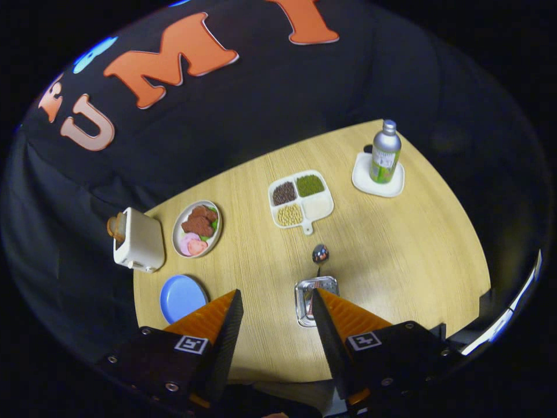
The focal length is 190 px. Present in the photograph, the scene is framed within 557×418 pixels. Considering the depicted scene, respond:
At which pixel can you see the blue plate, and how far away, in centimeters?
(181, 297), 44.9 centimeters

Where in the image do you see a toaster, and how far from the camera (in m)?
(137,240), 0.470 m

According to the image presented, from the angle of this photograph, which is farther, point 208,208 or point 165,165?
point 165,165

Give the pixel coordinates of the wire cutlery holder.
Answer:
(304, 296)

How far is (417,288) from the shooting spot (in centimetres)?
28.5

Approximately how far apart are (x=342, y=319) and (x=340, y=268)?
30.8 cm

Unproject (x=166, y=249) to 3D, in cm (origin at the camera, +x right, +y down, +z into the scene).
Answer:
(-40.1, 16.1, 58.1)

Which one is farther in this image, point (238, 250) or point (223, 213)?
point (223, 213)

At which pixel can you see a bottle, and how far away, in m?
(384, 151), 0.341 m

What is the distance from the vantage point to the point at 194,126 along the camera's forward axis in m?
0.54

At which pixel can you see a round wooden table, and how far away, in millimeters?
(410, 261), 320 millimeters

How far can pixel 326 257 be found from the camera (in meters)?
0.39

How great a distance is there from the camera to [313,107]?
0.52 metres

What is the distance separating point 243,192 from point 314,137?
0.34 meters

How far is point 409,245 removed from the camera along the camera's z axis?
33.8 centimetres

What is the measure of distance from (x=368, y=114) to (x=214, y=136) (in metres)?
0.55

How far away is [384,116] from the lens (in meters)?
0.54

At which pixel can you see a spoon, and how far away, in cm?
(320,253), 39.8 cm

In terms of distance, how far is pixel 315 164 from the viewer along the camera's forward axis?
21.64 inches

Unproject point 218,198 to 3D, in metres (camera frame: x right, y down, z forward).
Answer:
(-0.201, -0.040, 0.615)

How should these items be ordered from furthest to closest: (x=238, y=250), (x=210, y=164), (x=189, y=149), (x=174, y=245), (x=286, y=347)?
(x=210, y=164), (x=189, y=149), (x=174, y=245), (x=238, y=250), (x=286, y=347)

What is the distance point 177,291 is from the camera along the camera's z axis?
0.46 m

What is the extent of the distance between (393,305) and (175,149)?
86.0cm
